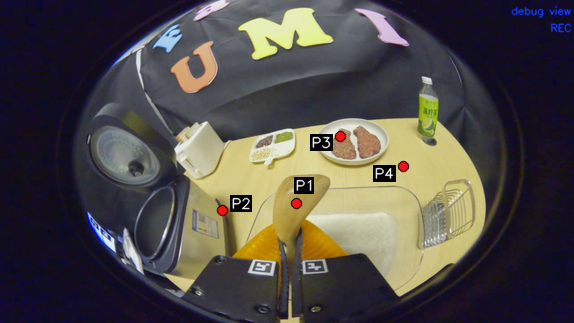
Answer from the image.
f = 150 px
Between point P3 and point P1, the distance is three hundred seventy-five millimetres.
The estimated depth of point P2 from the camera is two hundred seventy-seven millimetres.
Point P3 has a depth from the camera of four hundred ten millimetres.
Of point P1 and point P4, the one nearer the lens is point P1.
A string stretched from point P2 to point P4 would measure four hundred forty millimetres.
